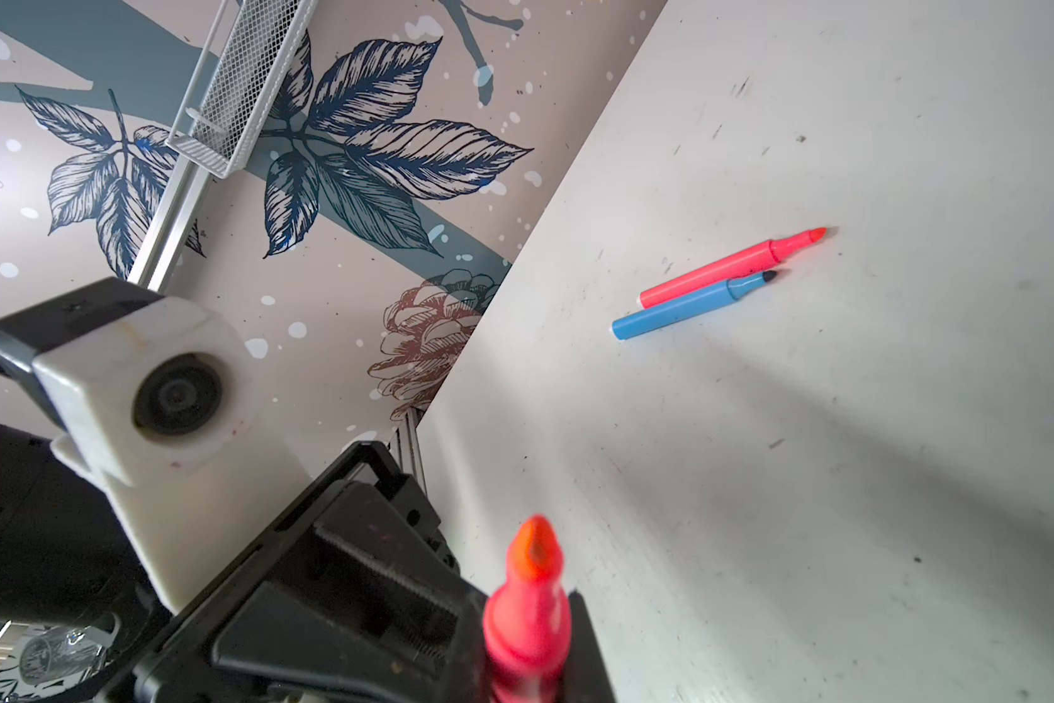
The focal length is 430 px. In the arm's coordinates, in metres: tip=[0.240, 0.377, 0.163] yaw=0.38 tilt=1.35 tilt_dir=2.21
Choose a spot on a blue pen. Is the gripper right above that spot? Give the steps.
Blue pen: at (724, 292)
Going straight down, the gripper lands at: (809, 691)
Offset right in the picture ~ 0.042 m (measured parallel to the ground, though from here the point appears left of the landing spot)
Offset up in the picture ~ 0.183 m
Picture right, in the arm's axes = (cos(yaw), sin(yaw)) = (cos(0.38), sin(0.38)) = (0.929, 0.371)
Picture up, in the arm's axes = (-sin(yaw), cos(yaw)) = (-0.371, 0.929)
Move = offset right * picture right + offset up * picture up = 0.042 * (0.929, 0.371) + 0.183 * (-0.371, 0.929) = (-0.029, 0.186) m
Target = tip + move = (0.240, 0.377) + (-0.029, 0.186) = (0.211, 0.563) m
Length of the move = sqrt((-0.029)**2 + 0.186**2) = 0.188 m
Lined up (within 0.02 m)? 0.188 >= 0.02, so no
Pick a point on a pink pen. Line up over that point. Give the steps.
Pink pen: at (527, 615)
Going straight down, the gripper lands at: (809, 691)
Offset right in the picture ~ 0.023 m (measured parallel to the ground, though from here the point appears left of the landing spot)
Offset up in the picture ~ -0.008 m (measured parallel to the ground, though from here the point appears above the landing spot)
Picture right, in the arm's axes = (cos(yaw), sin(yaw)) = (cos(0.38), sin(0.38)) = (0.929, 0.371)
Picture up, in the arm's axes = (-sin(yaw), cos(yaw)) = (-0.371, 0.929)
Move = offset right * picture right + offset up * picture up = 0.023 * (0.929, 0.371) + (-0.008) * (-0.371, 0.929) = (0.024, 0.001) m
Target = tip + move = (0.240, 0.377) + (0.024, 0.001) = (0.264, 0.378) m
Length of the move = sqrt(0.024**2 + 0.001**2) = 0.024 m
Lined up before moving (within 0.02 m)? 0.024 >= 0.02, so no
